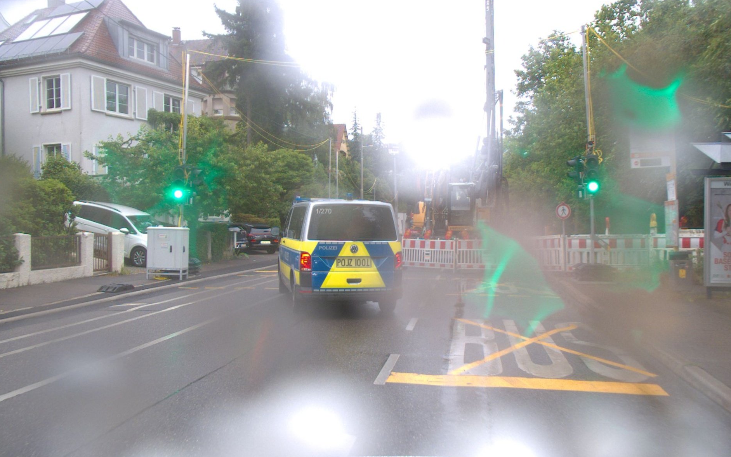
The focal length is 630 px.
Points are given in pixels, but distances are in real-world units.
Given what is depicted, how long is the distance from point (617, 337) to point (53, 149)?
28327 mm

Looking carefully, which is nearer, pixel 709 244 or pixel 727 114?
pixel 709 244

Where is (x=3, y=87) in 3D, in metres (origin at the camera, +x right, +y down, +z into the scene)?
(-17.46, -6.49, 30.44)

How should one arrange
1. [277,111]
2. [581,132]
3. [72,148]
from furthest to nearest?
[277,111] → [72,148] → [581,132]

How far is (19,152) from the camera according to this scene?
30162 millimetres

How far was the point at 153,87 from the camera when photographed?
32741 millimetres

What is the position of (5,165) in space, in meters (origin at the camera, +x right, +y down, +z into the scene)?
(-15.27, -2.55, 26.79)

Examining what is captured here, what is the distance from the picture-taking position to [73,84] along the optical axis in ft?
94.1

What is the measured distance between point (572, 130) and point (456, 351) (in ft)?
65.1

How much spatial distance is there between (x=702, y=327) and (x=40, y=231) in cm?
1399

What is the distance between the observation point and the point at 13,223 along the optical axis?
1403 cm

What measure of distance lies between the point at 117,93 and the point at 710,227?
1074 inches

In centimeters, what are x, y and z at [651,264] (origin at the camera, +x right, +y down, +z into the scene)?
(718, 87, 1566)

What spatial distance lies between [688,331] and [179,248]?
12.4 metres

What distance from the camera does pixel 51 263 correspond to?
15.3m

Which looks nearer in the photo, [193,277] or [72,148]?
[193,277]

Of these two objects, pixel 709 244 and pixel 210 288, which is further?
pixel 210 288

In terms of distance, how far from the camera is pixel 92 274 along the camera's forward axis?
16379 mm

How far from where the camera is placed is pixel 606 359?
7454mm

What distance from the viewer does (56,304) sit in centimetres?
1190

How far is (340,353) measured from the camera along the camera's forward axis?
7772mm

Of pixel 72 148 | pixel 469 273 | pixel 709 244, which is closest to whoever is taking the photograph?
pixel 709 244

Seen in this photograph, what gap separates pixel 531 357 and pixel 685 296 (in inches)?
226
